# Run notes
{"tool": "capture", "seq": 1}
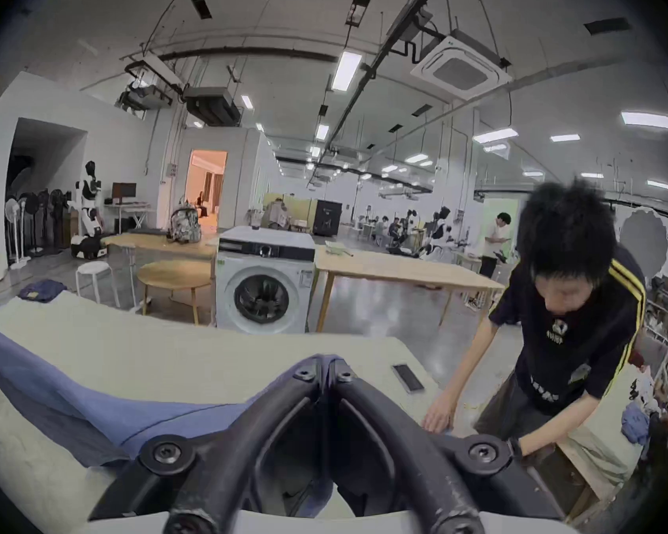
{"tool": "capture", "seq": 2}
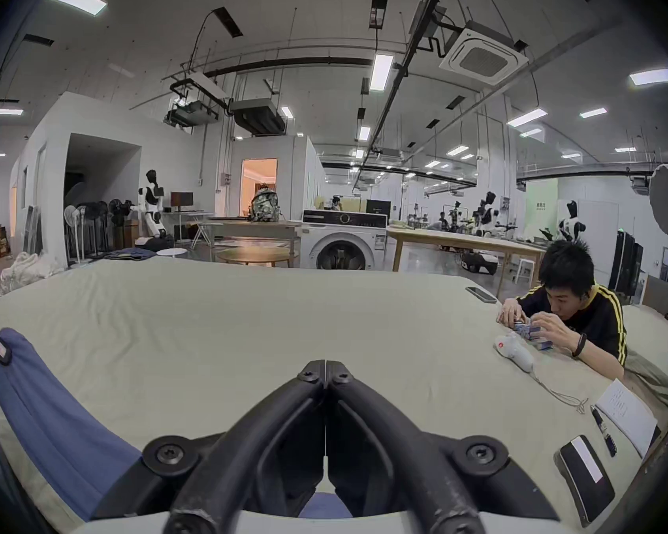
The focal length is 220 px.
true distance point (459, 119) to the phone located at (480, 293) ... 23.7 feet.
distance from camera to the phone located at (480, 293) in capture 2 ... 2.7 feet.
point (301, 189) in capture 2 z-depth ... 20.5 feet.
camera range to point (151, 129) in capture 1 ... 12.5 feet.
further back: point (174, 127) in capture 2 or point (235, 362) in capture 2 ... Point (174, 127) in capture 2.
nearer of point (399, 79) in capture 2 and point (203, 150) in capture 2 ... Point (399, 79) in capture 2.
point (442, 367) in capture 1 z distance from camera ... 5.7 feet.
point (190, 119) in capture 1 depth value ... 15.5 feet.
